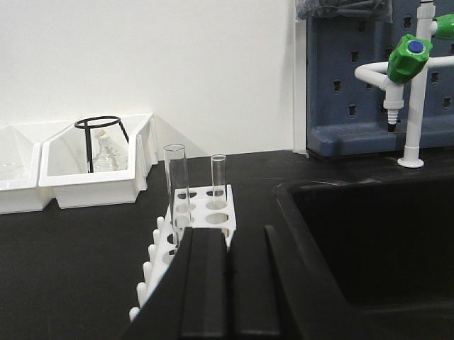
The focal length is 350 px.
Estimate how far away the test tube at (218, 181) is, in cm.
35.6
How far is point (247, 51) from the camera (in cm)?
73.9
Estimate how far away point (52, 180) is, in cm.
56.8
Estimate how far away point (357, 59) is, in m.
0.724
